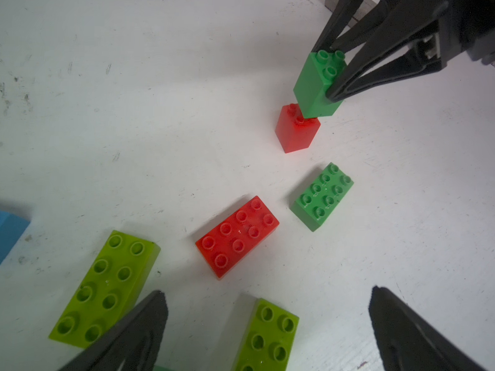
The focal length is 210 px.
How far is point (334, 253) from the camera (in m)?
0.199
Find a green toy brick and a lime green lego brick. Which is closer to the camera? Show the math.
Green toy brick: at (317, 202), depth ≈ 19.7 cm
Lime green lego brick: at (108, 290), depth ≈ 13.6 cm
Depths: 13.6 < 19.7
Answer: lime green lego brick
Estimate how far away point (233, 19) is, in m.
0.344
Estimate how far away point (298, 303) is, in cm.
17.4
